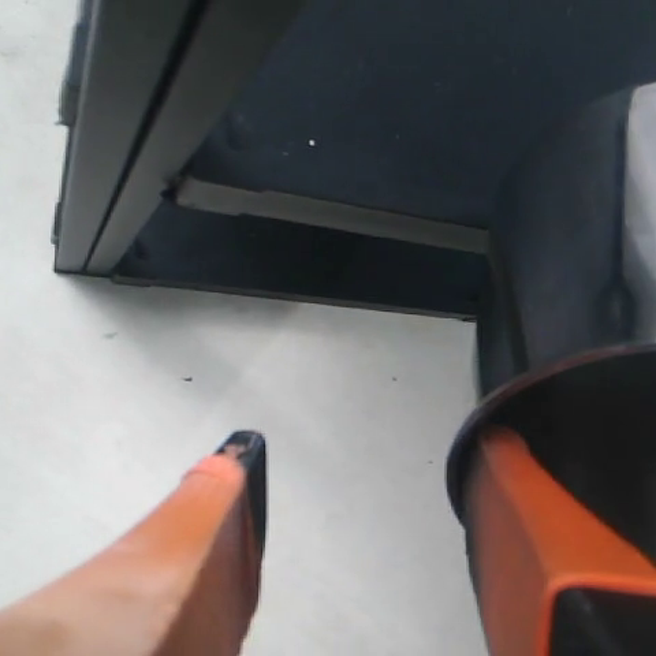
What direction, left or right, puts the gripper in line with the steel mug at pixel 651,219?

right

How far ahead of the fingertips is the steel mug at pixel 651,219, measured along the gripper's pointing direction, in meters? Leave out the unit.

0.010

